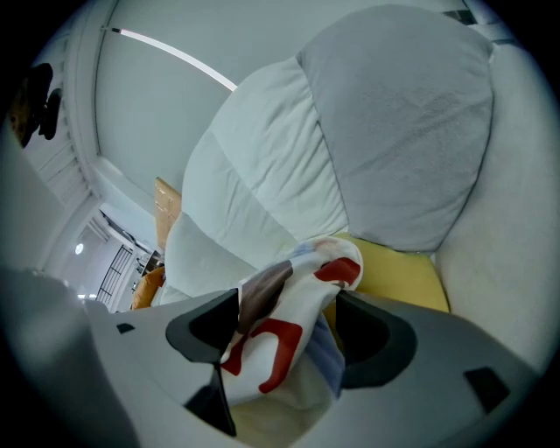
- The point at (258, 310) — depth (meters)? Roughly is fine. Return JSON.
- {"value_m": 0.08}
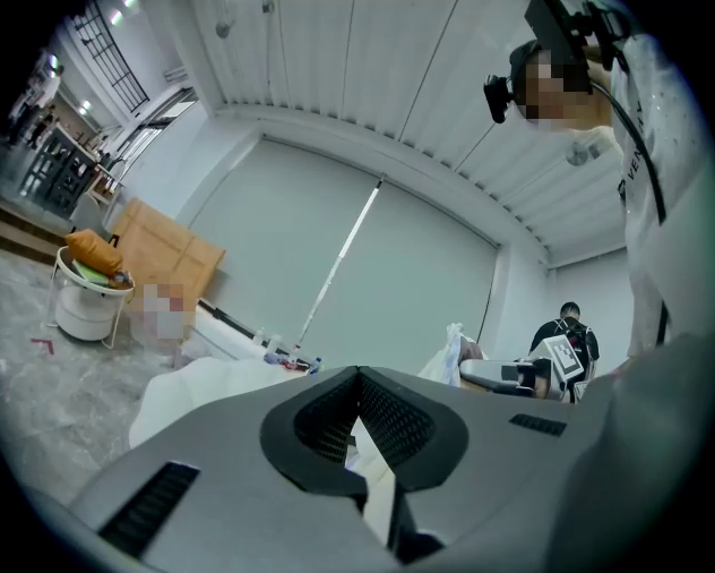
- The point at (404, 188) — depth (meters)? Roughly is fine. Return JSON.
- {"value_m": 2.01}
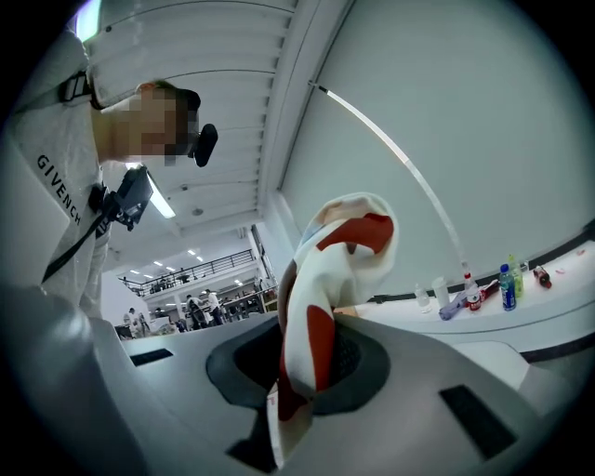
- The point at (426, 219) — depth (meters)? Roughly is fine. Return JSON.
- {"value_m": 0.74}
